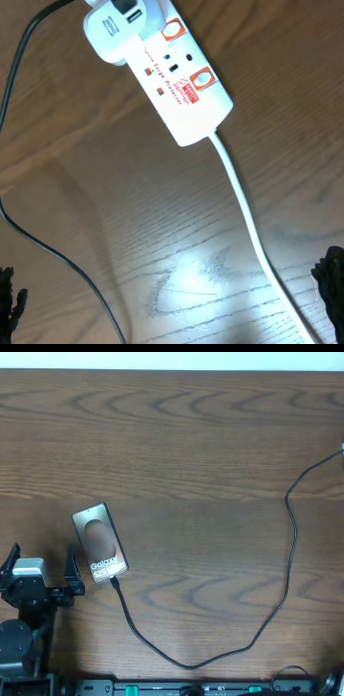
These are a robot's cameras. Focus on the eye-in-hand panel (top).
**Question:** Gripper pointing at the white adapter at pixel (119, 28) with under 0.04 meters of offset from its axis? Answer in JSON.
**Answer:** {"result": false}

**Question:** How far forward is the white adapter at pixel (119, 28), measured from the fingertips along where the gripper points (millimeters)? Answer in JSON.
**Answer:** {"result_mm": 216}

